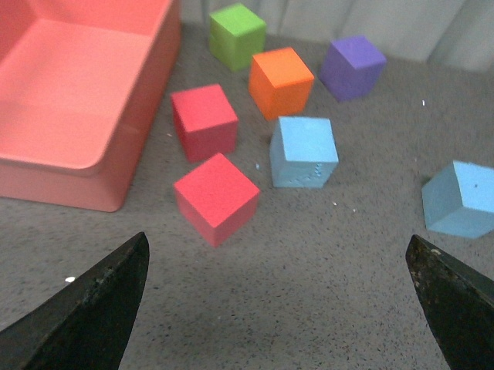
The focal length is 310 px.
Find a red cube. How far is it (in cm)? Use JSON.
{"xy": [217, 198], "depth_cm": 28.3}
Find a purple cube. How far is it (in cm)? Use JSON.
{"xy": [353, 63], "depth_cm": 41.1}
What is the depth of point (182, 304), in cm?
28.5
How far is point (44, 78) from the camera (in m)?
0.42
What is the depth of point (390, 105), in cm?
47.2
